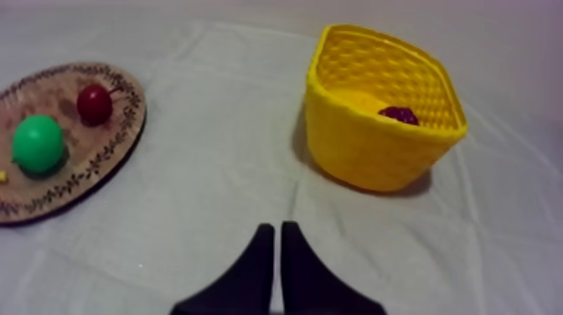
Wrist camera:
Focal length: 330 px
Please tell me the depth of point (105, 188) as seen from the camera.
29.6 cm
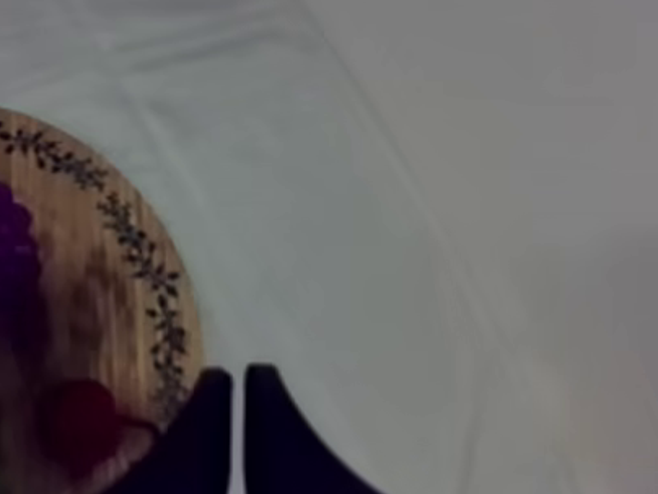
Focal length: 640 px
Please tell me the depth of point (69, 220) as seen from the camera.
36.2 cm
